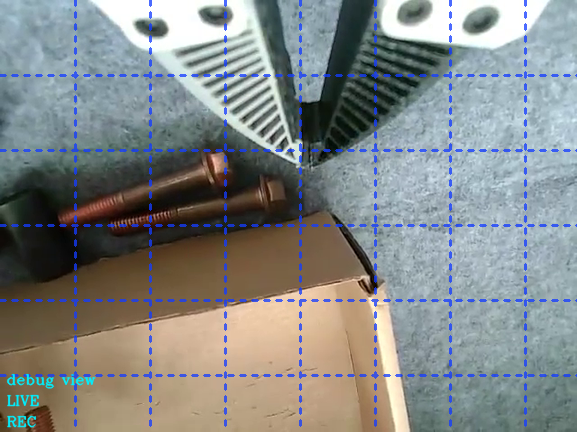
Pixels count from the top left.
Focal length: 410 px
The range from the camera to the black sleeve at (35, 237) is 145 mm.
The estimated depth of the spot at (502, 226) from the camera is 174 mm.
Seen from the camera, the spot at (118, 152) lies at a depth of 154 mm.
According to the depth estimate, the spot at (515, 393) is 205 mm from the camera.
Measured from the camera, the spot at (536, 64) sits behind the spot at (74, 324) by 35 mm.
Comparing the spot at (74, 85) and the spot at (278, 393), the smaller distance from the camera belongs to the spot at (74, 85).
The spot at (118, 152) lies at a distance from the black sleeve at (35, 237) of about 41 mm.
